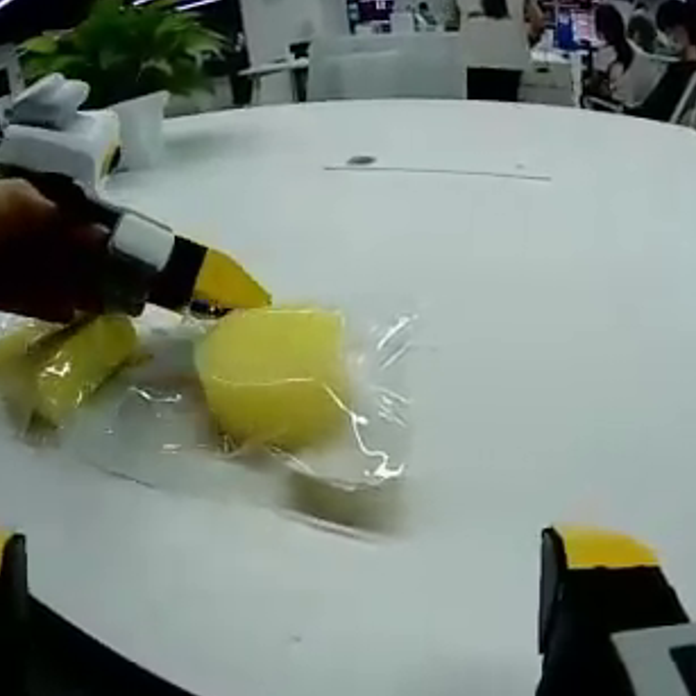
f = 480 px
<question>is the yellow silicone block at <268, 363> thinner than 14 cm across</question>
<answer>Yes.</answer>
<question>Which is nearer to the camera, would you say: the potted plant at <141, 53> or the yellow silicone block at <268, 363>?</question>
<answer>The yellow silicone block.</answer>
